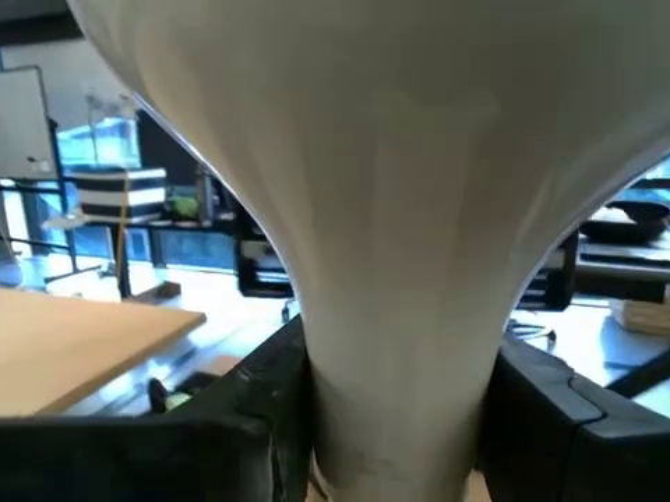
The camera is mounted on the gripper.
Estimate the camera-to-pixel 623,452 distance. About 4.6 cm.
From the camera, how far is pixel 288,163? About 5.4 cm.
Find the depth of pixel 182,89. About 5.3 cm.
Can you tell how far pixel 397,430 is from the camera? About 7.3 cm.
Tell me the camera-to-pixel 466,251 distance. About 5.8 cm.
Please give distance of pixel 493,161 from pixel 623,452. About 3.4 cm.
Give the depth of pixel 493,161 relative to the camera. About 5.0 cm.
